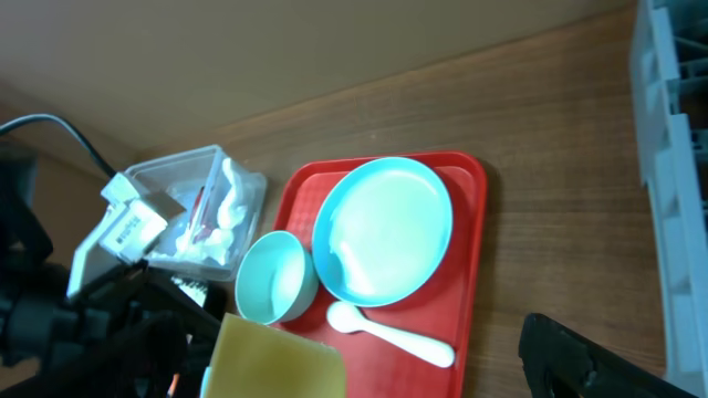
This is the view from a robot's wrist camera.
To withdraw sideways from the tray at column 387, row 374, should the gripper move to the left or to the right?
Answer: Left.
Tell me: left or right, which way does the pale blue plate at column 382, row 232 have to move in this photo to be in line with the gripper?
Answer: Left.
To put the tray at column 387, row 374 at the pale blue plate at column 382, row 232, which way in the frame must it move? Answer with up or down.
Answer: Up.
